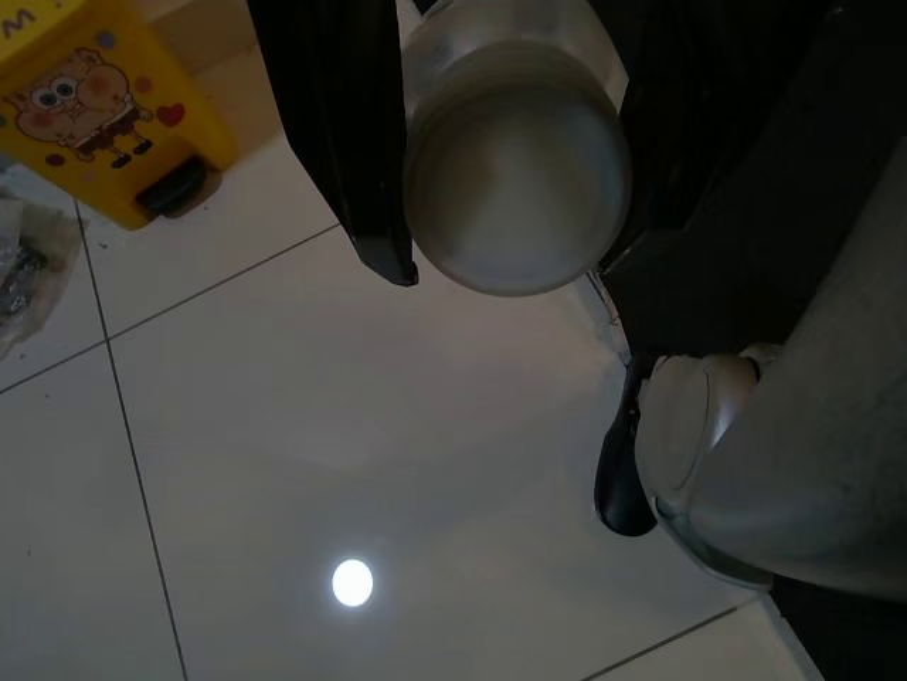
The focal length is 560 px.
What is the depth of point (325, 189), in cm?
7.8
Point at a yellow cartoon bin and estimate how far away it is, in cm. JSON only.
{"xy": [99, 100], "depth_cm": 53.0}
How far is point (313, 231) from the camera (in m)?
0.67
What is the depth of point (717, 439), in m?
0.23
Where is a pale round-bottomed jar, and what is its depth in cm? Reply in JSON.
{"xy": [519, 163], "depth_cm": 8.2}
